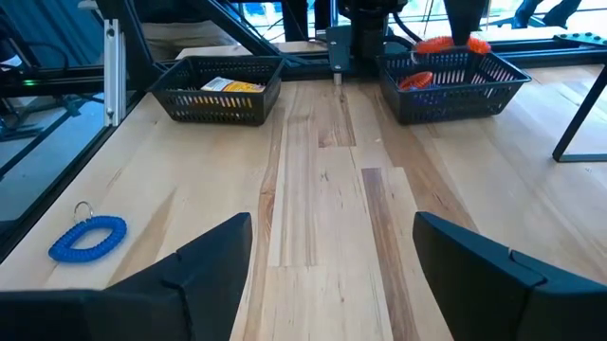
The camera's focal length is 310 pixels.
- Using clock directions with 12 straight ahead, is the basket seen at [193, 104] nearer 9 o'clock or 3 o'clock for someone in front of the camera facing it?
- 3 o'clock
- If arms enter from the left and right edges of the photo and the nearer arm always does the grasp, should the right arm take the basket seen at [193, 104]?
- No
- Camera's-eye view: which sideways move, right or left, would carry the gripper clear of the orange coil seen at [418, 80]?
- Left
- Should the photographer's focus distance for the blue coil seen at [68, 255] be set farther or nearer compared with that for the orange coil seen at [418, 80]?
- Nearer
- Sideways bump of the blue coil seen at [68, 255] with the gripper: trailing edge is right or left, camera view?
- Right
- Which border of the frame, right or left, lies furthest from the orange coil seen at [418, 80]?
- Left
